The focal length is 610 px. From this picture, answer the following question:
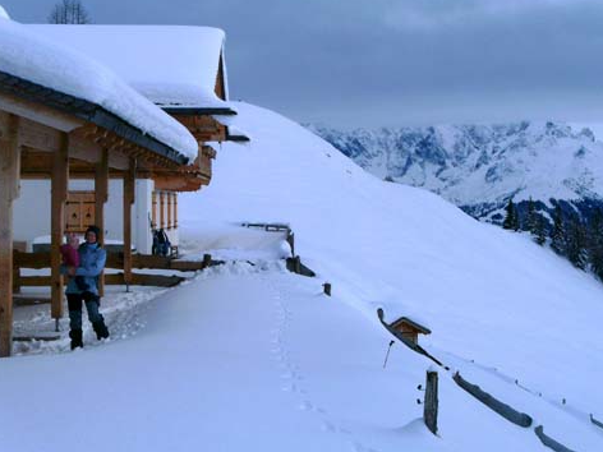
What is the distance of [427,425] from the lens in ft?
18.6

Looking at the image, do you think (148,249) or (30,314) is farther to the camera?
(148,249)

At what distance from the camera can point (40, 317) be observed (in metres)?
10.9

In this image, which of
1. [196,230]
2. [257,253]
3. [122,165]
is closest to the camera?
[122,165]

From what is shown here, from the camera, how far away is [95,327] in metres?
8.67

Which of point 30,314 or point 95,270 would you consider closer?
point 95,270

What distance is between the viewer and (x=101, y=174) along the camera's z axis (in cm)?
1141

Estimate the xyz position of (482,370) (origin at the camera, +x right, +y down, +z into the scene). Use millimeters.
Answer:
(6822, 5474, 22988)

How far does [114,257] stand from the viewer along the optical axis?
13.6 metres

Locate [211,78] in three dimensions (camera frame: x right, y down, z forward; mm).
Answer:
(-2529, -4143, 17323)

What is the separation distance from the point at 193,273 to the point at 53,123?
8080 millimetres

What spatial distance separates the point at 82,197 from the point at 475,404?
619 inches

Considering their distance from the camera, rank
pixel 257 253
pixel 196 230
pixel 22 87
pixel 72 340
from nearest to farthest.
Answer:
pixel 22 87
pixel 72 340
pixel 257 253
pixel 196 230

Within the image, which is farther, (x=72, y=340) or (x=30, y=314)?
(x=30, y=314)

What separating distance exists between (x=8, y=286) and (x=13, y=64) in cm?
260

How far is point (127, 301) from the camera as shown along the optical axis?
42.2 ft

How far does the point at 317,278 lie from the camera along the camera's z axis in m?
18.4

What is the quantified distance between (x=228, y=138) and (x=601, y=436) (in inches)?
624

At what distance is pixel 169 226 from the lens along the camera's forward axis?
26.7 m

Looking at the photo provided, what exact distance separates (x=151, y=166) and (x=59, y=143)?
5.93m

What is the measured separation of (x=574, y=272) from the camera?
7268cm

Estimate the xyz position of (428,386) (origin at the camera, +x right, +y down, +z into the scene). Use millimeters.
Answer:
(1168, 1474, 5610)

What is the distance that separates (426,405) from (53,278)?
6.52 meters
